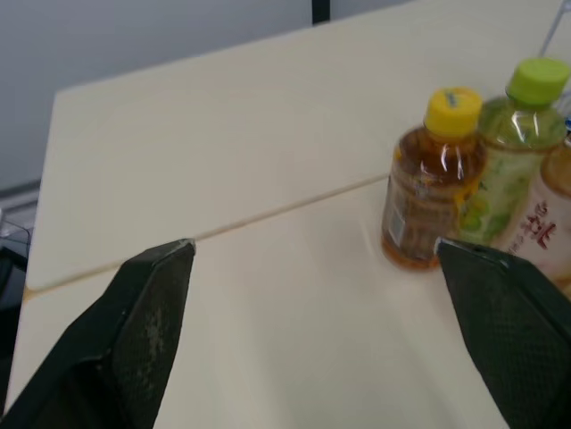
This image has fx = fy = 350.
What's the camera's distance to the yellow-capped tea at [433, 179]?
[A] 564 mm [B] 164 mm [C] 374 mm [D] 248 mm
D

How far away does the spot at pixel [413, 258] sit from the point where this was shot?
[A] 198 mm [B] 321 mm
B

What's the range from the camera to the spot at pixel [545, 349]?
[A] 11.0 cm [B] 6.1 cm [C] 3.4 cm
B

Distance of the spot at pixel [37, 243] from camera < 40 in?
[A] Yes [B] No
A

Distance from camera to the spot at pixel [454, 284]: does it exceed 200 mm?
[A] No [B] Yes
A

